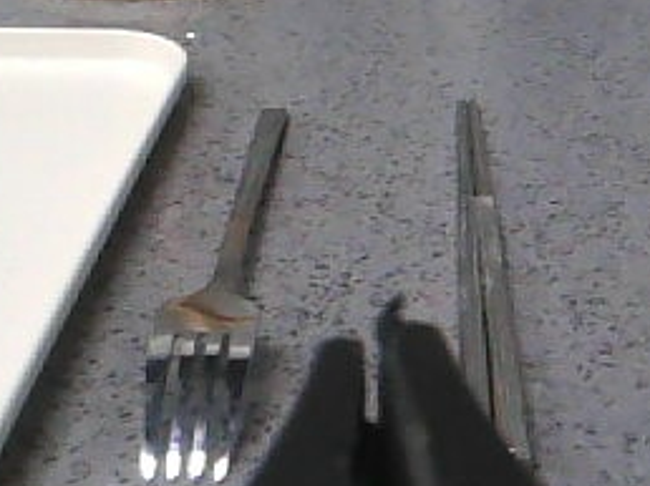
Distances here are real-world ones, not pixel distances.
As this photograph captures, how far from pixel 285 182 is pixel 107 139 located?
6.6 cm

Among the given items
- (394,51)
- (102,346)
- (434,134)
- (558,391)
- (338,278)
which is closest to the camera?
(558,391)

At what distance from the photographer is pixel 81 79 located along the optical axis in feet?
1.46

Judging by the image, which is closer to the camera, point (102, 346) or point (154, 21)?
point (102, 346)

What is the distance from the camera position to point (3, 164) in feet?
1.27

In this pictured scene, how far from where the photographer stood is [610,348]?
0.30 metres

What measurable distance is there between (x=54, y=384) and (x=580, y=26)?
28.3 cm

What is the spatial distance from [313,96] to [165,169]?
71mm

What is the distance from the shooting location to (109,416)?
282 mm

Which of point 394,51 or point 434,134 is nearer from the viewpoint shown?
point 434,134

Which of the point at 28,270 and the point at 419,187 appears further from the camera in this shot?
the point at 419,187

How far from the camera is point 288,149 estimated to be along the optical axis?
39.7 cm

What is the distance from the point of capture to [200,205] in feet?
1.20

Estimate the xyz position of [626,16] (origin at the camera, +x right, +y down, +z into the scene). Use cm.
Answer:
(12.3, -9.2, 49.8)

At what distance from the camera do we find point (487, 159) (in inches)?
15.22

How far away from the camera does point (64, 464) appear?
0.27 metres

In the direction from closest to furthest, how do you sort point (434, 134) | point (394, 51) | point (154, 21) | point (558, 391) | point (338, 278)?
point (558, 391), point (338, 278), point (434, 134), point (394, 51), point (154, 21)

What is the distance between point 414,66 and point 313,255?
141mm

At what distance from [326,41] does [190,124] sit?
0.09 metres

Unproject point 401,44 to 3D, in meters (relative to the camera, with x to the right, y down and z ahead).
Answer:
(0.030, -0.077, 0.477)

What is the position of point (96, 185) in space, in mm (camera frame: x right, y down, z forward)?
(-68, -18, 374)

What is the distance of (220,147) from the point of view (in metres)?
0.40
